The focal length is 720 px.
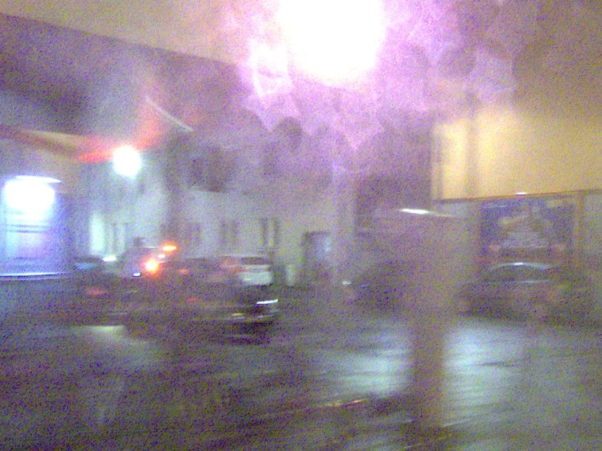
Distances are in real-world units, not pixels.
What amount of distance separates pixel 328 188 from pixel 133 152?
22.6 m

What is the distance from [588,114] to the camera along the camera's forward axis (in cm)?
2084

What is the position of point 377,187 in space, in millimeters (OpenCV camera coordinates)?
(3387, -1593, 31516)

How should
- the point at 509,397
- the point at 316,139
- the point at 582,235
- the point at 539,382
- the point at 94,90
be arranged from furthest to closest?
the point at 316,139
the point at 509,397
the point at 582,235
the point at 94,90
the point at 539,382

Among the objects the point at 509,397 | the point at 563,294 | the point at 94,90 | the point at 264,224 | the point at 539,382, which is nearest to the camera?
the point at 539,382

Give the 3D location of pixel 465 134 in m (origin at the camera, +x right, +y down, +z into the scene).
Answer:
(5.63, -2.98, 24.47)

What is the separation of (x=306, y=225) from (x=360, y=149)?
460cm

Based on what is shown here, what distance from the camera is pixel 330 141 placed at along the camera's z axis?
32.1m

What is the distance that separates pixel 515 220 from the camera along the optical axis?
22.7 m

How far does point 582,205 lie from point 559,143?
6.55 ft

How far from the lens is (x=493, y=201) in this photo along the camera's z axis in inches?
925

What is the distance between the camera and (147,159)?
159ft

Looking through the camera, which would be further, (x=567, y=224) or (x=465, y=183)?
(x=465, y=183)

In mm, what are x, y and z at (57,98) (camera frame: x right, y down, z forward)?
(-2964, -1484, 9055)

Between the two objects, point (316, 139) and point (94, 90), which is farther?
point (316, 139)

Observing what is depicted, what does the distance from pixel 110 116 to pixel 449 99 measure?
7148 mm

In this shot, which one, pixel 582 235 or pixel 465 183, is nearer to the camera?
pixel 582 235

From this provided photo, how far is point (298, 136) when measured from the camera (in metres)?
34.4

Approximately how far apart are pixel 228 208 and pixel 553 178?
21323 millimetres

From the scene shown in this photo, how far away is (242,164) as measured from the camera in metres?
38.3

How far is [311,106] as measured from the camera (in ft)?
32.4

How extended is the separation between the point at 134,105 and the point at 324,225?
22.3 m

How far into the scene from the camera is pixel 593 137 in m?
20.7
